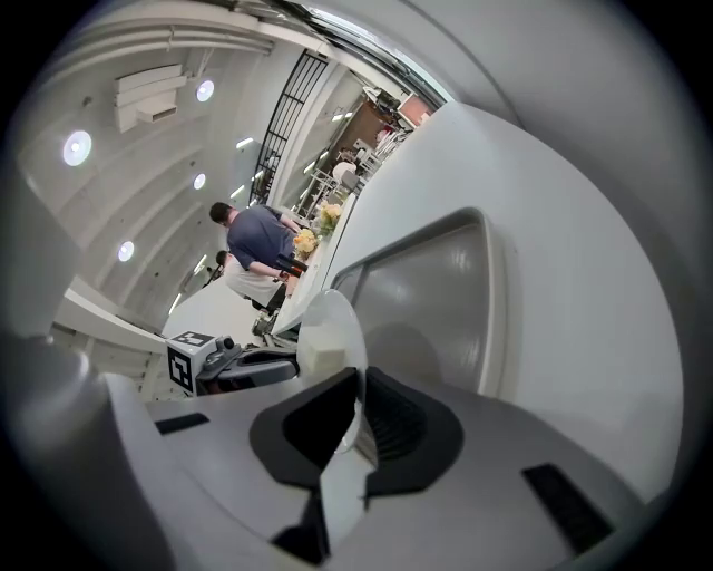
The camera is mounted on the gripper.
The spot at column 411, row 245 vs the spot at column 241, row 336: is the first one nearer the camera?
Yes.
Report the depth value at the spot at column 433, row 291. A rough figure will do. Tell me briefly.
The distance from the camera to the spot at column 433, row 291 is 0.16 m.
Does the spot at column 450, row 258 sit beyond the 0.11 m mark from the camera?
Yes.
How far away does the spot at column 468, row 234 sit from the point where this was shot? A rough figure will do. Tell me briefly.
The spot at column 468, row 234 sits 0.14 m from the camera.
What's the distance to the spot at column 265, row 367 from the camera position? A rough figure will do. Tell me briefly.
In this image, the depth of the spot at column 265, row 367 is roughly 0.18 m.
